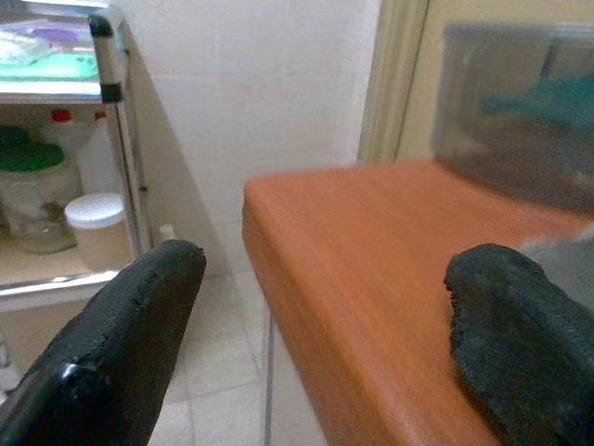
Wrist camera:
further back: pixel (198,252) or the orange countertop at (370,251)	the orange countertop at (370,251)
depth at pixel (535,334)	6.7 cm
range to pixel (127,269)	7.9 cm
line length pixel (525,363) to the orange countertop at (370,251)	9.9 cm
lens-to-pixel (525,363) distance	6.9 cm
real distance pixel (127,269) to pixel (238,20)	98.9 cm
